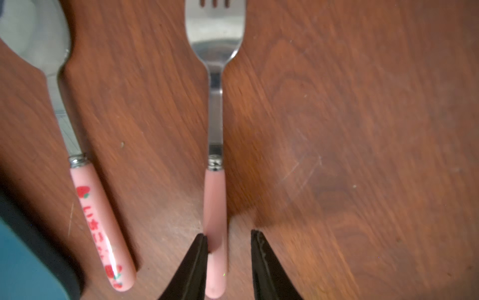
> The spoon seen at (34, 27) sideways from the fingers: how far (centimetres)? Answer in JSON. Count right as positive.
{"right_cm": -8.6}
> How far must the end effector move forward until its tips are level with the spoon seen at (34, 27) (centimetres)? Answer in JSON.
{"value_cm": 2.2}
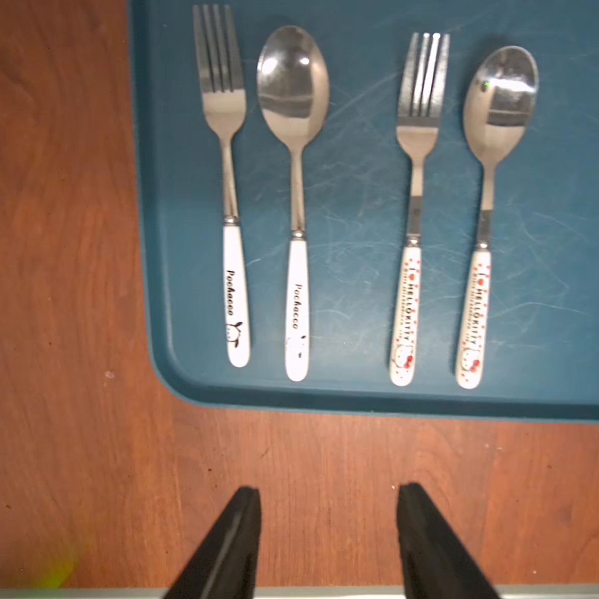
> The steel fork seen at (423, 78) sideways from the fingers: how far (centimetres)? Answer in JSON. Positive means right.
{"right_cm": 4.9}
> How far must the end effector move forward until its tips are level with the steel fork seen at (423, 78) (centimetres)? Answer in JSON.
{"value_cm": 15.3}
